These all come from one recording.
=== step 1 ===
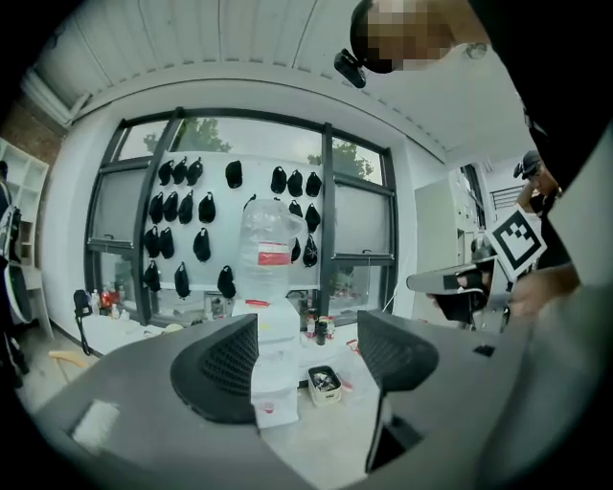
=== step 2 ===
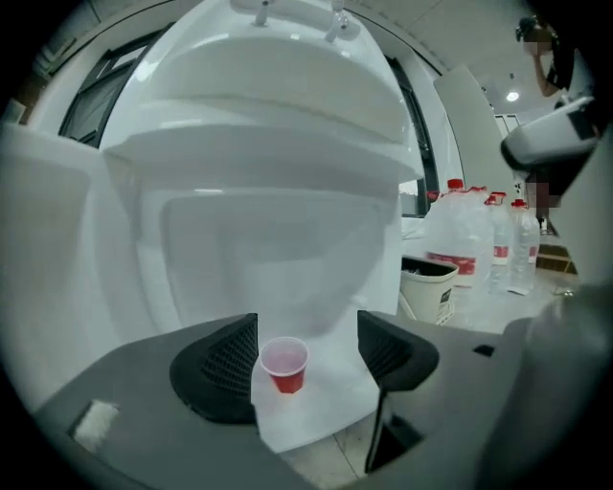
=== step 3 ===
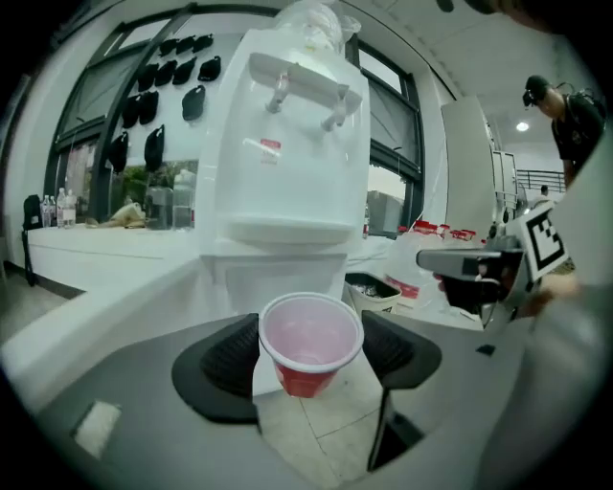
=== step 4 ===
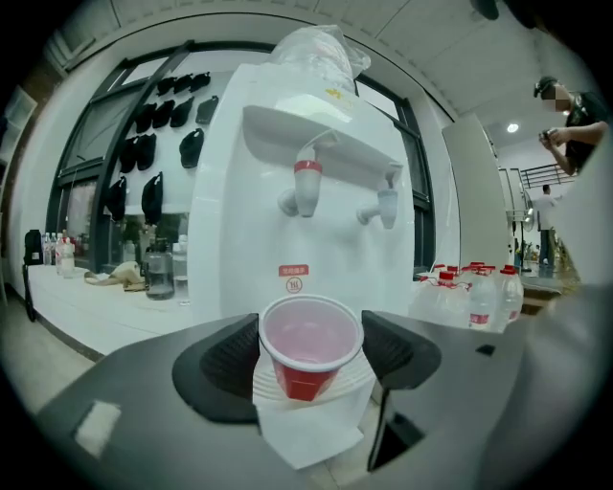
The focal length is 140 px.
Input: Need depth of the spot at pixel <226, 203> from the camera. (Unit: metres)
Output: Approximately 0.11 metres.
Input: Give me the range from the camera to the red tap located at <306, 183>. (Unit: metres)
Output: Somewhere near 0.11 metres.
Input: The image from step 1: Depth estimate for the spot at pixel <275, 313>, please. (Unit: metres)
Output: Roughly 0.59 metres.
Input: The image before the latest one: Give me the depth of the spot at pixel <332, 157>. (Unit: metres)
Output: 0.26 metres from the camera.
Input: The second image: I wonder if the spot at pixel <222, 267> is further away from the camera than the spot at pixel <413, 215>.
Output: Nope
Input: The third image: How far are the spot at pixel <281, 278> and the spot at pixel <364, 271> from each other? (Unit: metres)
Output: Estimated: 0.57 metres.
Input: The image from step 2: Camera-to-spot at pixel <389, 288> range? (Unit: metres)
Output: Around 0.20 metres.
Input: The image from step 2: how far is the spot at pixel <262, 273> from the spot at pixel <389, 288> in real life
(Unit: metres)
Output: roughly 0.23 metres
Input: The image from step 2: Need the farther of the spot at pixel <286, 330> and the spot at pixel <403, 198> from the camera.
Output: That's the spot at pixel <403, 198>.
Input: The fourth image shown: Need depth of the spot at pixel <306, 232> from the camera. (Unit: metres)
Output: Roughly 0.17 metres.
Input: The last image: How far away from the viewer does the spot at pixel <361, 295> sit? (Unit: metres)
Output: Depth: 0.20 metres.
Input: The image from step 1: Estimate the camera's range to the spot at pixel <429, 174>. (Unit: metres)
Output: 1.53 metres or so.
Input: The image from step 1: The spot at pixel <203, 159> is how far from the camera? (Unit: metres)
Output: Its depth is about 1.05 metres.
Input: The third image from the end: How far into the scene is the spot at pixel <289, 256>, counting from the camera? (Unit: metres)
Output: Approximately 0.29 metres.
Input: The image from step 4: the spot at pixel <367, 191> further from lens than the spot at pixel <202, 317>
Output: Yep
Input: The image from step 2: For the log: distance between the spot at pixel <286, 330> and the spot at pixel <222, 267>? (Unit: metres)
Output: My estimate is 0.20 metres.
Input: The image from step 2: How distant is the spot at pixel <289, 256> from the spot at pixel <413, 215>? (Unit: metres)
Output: Close to 1.30 metres.
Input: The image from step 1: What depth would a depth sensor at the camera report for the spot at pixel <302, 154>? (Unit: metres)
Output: It's roughly 1.34 metres from the lens.
